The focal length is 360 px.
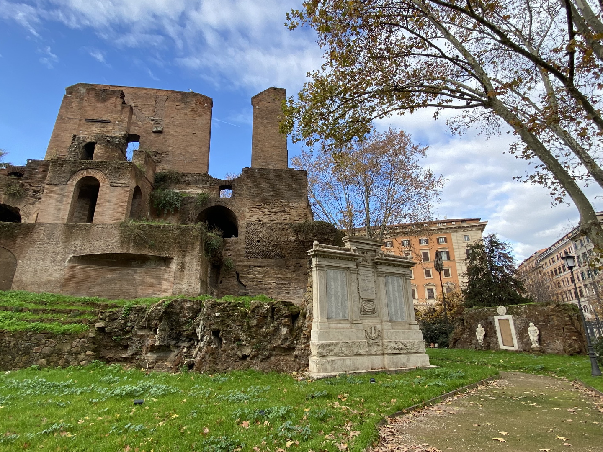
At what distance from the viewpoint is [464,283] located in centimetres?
2950

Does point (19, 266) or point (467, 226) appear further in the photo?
point (467, 226)

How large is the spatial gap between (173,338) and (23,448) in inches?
211

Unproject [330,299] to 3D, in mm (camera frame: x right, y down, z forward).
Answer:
(712, 1838, 8964)

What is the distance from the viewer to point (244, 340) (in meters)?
8.95

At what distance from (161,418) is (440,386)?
5.26 m

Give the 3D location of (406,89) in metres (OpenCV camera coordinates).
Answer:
(2.54, -3.29, 8.71)

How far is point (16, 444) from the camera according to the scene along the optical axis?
388 centimetres

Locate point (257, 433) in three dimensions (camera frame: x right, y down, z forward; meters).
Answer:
(-0.51, 2.43, 4.19)

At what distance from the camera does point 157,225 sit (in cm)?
1527

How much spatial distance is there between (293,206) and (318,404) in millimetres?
14606

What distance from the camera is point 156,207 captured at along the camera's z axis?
19236 mm

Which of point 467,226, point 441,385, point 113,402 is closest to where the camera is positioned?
point 113,402

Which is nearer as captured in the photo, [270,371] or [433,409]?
[433,409]

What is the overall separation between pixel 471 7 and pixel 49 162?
21411 millimetres

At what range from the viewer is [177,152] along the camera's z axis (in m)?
24.9

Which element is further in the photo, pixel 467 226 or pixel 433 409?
pixel 467 226

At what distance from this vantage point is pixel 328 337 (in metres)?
8.60

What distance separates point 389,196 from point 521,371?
11.9 meters

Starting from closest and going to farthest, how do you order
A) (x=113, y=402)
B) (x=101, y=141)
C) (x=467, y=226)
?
(x=113, y=402) < (x=101, y=141) < (x=467, y=226)

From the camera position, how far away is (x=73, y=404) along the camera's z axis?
537 cm

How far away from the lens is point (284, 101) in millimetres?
9432

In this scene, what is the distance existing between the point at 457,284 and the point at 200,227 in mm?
37332
